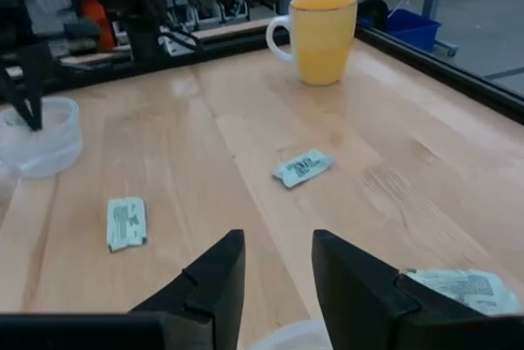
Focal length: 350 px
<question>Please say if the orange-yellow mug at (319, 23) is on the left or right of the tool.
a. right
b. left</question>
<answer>a</answer>
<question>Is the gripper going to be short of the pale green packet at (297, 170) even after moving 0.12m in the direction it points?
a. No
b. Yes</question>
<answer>b</answer>
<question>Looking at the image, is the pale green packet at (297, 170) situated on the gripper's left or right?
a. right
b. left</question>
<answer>a</answer>
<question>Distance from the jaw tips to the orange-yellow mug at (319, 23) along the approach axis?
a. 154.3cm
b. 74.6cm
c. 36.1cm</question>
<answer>c</answer>
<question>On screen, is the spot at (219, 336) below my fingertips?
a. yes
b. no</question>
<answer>a</answer>
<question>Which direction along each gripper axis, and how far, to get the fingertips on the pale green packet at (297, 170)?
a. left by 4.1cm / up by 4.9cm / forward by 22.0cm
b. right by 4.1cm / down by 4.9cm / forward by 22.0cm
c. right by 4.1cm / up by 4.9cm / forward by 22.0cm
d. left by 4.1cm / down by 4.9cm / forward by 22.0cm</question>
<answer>b</answer>
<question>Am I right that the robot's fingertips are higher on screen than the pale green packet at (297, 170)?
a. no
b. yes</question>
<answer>a</answer>
